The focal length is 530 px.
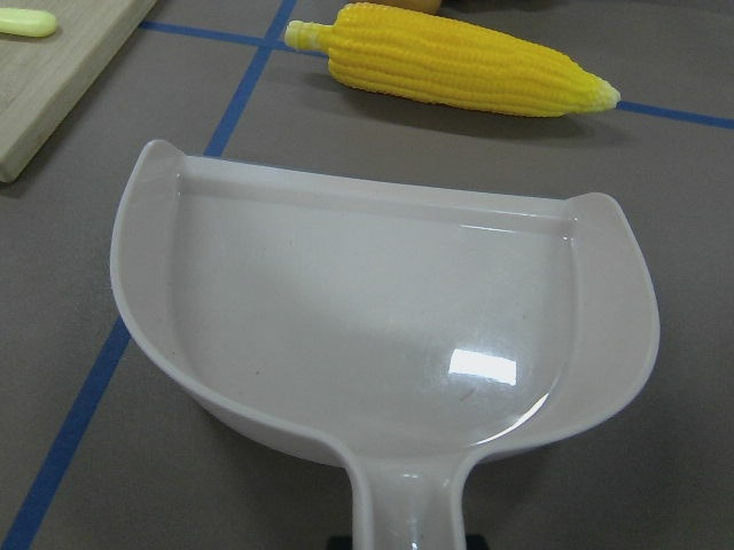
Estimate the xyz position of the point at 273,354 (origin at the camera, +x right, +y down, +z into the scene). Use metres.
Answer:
(-0.042, 0.034, 0.239)

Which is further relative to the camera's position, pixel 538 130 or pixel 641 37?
pixel 641 37

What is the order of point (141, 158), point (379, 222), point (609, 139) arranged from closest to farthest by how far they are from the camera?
point (141, 158), point (379, 222), point (609, 139)

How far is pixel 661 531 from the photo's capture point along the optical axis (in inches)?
8.38

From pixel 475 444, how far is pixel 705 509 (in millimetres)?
98

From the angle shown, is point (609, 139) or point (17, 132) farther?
point (609, 139)

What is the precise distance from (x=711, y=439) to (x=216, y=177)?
26.2 centimetres

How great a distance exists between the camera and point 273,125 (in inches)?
12.98

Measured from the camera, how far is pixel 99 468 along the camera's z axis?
21.3cm

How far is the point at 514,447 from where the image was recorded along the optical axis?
14.9cm

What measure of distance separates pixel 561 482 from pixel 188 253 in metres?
0.196

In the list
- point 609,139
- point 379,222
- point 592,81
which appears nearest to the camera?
point 379,222

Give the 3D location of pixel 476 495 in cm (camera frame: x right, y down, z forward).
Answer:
(4.4, 8.8, 21.6)

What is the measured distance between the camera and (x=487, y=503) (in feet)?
0.704

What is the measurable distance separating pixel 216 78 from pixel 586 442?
1.002ft

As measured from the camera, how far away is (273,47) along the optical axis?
0.373m

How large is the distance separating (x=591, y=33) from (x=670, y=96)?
3.22 inches

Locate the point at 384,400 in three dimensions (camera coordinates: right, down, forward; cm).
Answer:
(0.7, 5.3, 23.2)

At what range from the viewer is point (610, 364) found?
22.2cm

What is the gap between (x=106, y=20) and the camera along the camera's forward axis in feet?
1.165

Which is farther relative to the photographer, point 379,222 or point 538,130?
point 538,130

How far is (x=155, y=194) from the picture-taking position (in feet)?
0.829

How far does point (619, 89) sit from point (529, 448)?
310 millimetres
